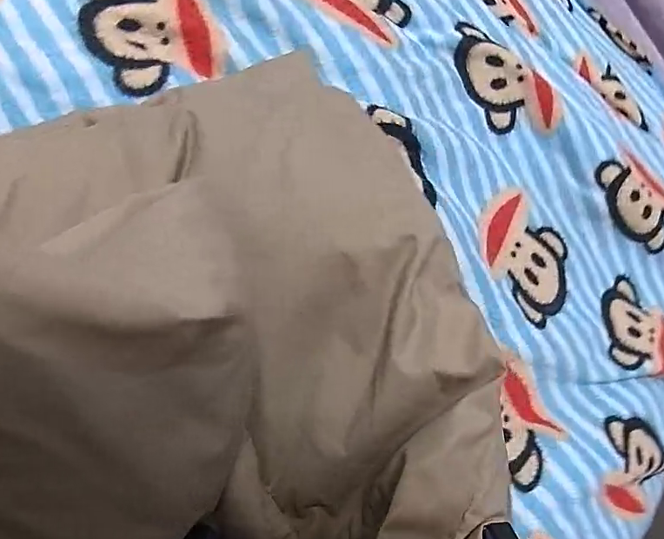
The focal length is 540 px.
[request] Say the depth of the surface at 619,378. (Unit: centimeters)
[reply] Maybe 30.5cm.
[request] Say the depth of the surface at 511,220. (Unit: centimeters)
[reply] Maybe 31.0cm.
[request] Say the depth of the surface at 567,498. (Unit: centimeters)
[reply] Maybe 25.6cm.
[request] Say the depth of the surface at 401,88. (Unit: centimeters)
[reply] Maybe 28.4cm.
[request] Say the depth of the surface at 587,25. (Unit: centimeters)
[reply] Maybe 40.8cm.
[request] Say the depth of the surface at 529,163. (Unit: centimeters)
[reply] Maybe 32.8cm.
